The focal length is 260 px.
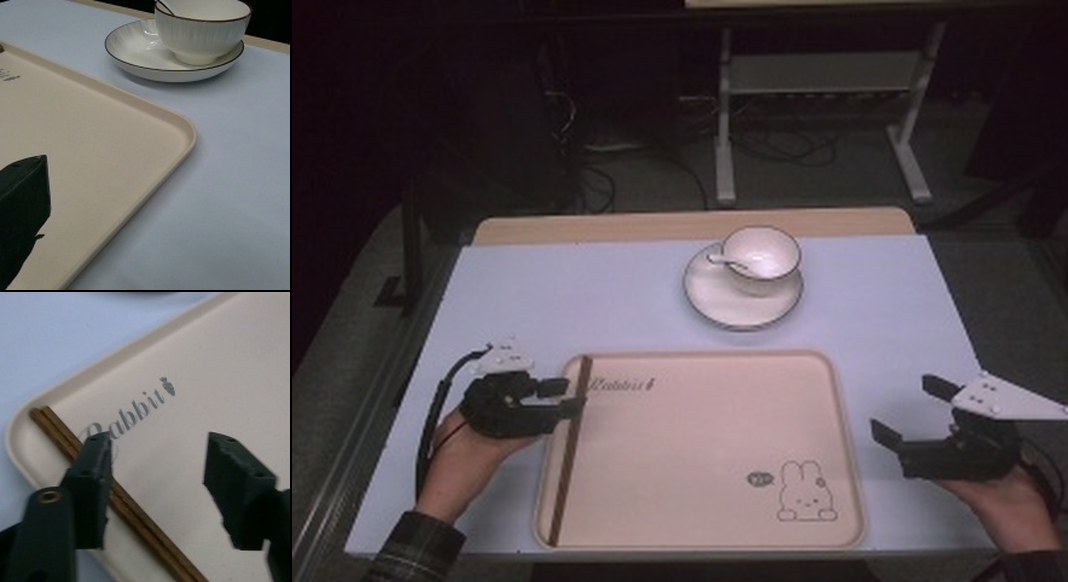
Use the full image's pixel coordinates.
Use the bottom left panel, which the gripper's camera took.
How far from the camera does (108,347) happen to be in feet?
0.784

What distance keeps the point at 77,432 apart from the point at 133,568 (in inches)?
3.73

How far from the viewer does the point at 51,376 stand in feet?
0.693

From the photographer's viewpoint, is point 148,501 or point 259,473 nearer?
point 259,473

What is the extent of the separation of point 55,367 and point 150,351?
0.279 feet

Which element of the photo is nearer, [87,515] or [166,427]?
[87,515]

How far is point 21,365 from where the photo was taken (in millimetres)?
213

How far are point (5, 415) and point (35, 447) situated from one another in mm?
37

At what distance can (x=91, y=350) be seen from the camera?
0.233 m

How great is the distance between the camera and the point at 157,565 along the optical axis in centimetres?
14.6

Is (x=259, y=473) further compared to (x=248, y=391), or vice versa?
(x=248, y=391)

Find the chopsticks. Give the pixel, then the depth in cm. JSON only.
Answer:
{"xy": [58, 432], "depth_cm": 18.0}

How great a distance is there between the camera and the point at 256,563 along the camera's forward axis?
0.155m

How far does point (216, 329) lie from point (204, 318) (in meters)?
0.019

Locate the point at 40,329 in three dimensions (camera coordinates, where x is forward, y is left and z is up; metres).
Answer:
(0.239, 0.097, 0.100)

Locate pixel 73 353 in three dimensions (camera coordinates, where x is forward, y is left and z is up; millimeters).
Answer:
(229, 63, 74)

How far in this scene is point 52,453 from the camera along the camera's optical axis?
17.3 centimetres

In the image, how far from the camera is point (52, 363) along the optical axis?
219 millimetres
